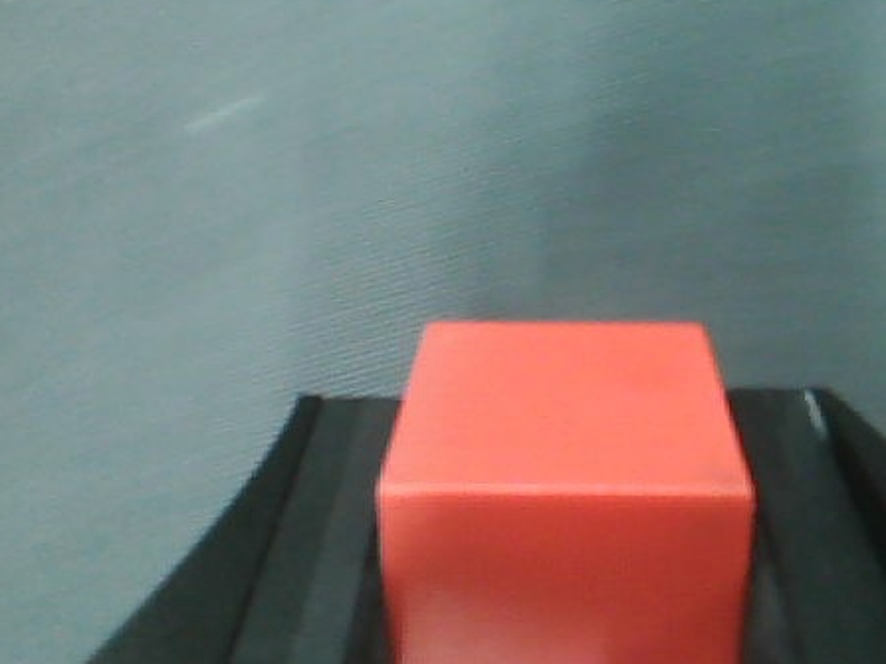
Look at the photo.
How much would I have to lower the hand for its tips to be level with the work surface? 90 millimeters
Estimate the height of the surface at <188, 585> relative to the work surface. 132 millimeters
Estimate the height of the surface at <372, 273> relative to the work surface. 0 millimeters
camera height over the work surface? 213 millimeters
